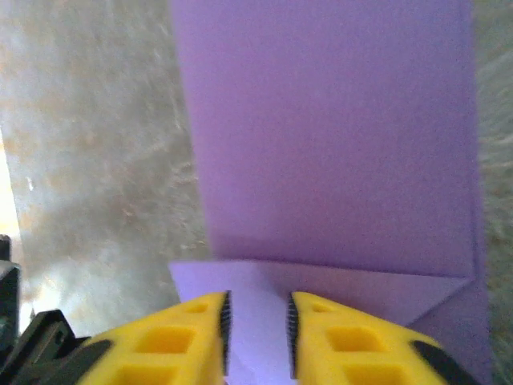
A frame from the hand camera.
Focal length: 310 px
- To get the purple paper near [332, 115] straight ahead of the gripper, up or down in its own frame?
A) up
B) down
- A
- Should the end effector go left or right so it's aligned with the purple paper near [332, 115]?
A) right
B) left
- A
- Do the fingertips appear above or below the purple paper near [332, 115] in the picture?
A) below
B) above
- A
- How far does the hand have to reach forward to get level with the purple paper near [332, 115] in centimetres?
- 1.9 cm
